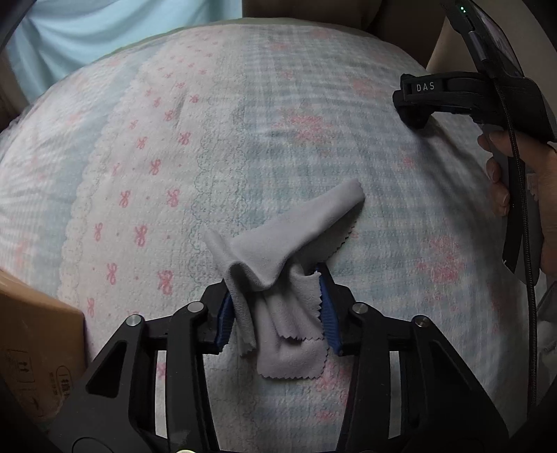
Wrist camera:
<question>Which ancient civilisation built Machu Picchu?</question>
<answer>Machu Picchu was built by the Inca.</answer>
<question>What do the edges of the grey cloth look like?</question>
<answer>Zigzag or scalloped</answer>
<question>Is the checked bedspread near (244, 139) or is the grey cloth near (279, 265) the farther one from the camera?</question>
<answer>the checked bedspread</answer>
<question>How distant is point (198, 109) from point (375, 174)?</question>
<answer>17.2 cm</answer>
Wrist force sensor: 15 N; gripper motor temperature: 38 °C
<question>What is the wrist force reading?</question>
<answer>15 N</answer>
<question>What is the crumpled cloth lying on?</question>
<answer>It is lying on a large, pale patterned fabric cover.</answer>
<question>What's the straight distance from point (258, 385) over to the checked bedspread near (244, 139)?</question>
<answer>17.3 cm</answer>
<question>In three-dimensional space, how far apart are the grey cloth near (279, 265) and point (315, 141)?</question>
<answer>10.8 cm</answer>
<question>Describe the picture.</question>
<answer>Black gripper jaws reach toward a crumpled grey cloth on a patterned cover, with a cardboard box at the lower left and a hand holding another black device at the right.</answer>
